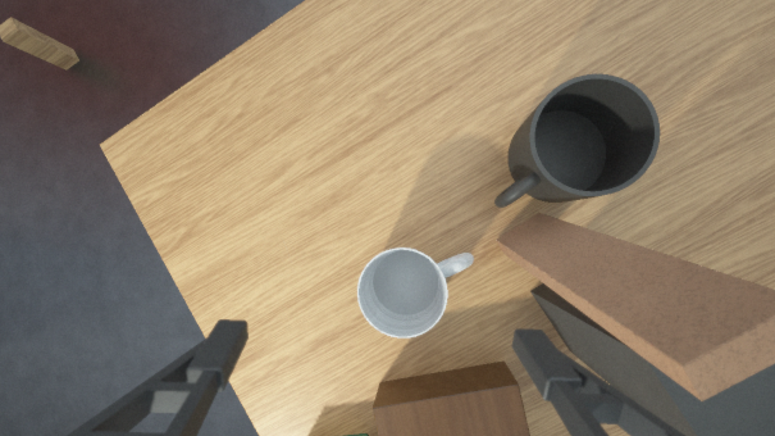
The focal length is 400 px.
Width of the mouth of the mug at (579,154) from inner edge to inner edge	0.08 m
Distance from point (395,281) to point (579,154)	0.20 m
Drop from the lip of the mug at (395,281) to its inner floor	0.06 m
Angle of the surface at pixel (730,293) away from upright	12°
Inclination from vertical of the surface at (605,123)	1°
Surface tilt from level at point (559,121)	0°
